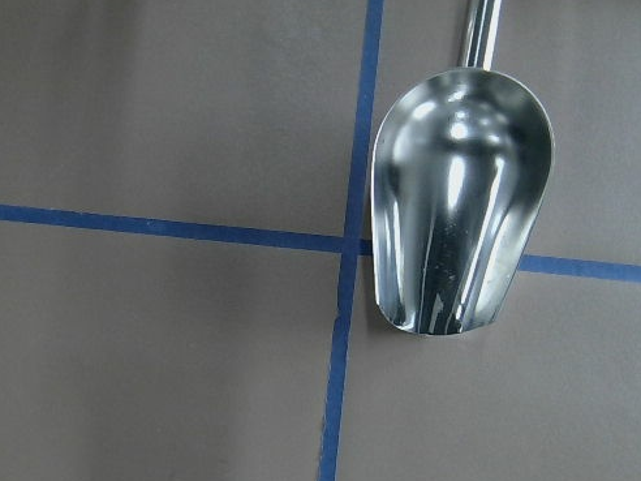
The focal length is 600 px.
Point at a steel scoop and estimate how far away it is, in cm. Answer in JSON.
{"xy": [460, 213], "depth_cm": 34.0}
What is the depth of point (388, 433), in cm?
36.4
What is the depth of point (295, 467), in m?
0.365
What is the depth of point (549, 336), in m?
0.363
